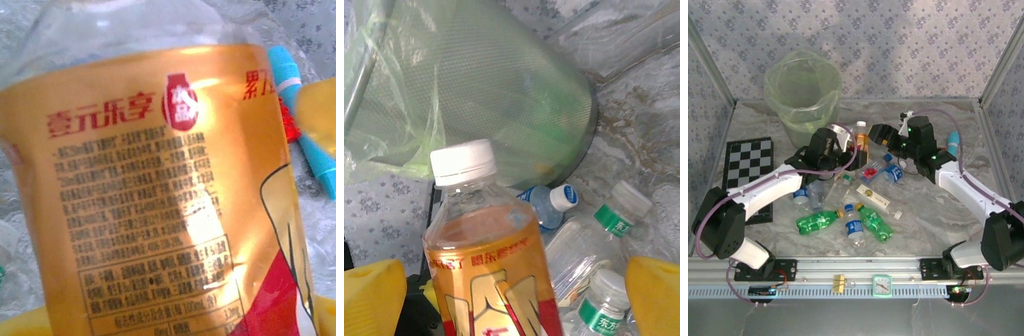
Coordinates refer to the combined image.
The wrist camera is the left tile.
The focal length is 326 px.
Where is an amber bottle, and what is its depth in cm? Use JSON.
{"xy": [164, 214], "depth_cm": 4.7}
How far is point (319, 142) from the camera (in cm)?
13.2
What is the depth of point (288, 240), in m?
0.059
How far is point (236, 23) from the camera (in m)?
0.523
